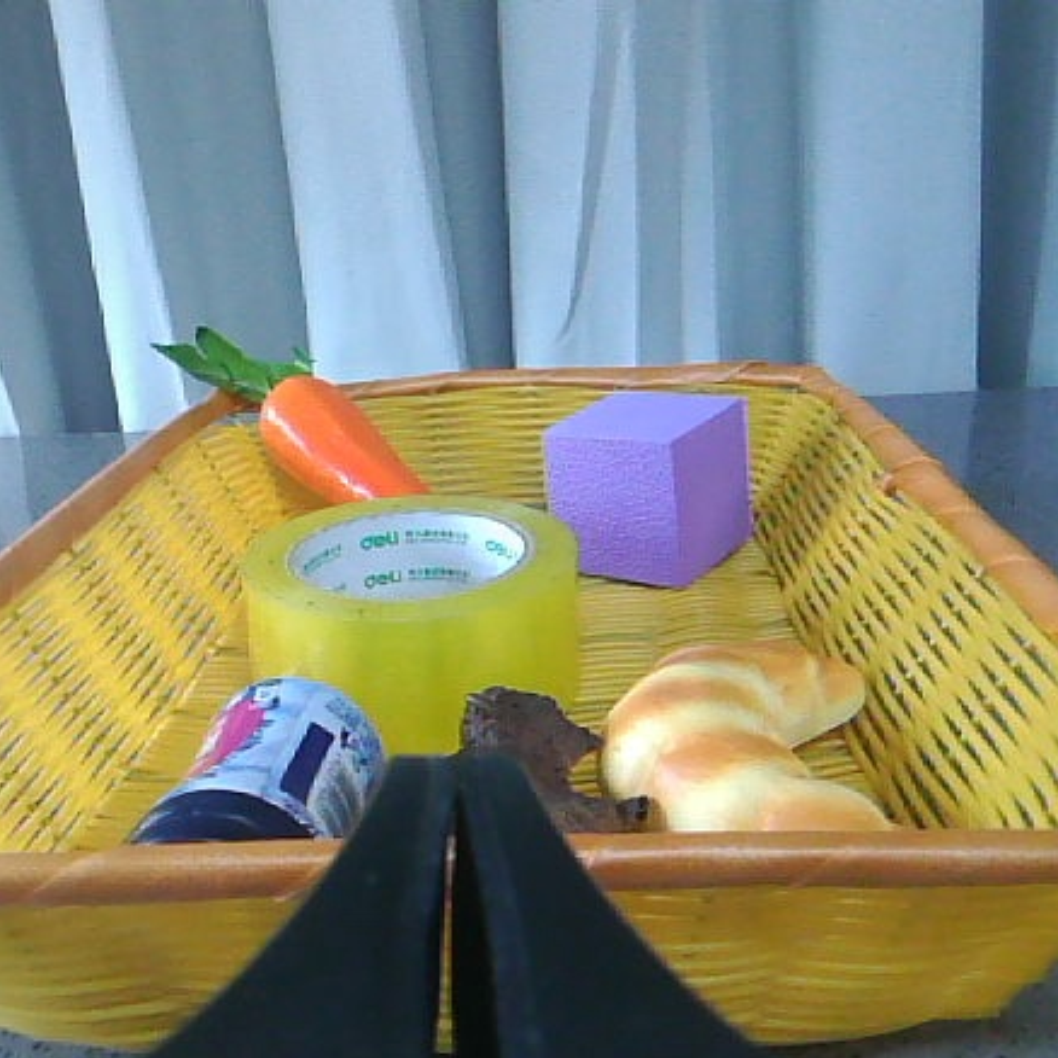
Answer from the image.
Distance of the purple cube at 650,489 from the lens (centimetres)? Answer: 45.2 centimetres
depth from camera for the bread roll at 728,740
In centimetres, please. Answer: 28.0 centimetres
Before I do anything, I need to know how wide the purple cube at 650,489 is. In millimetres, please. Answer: 85 millimetres
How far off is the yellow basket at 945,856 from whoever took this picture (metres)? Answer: 0.189 metres
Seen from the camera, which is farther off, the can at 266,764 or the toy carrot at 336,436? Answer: the toy carrot
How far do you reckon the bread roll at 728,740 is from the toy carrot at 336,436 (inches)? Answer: 10.9 inches
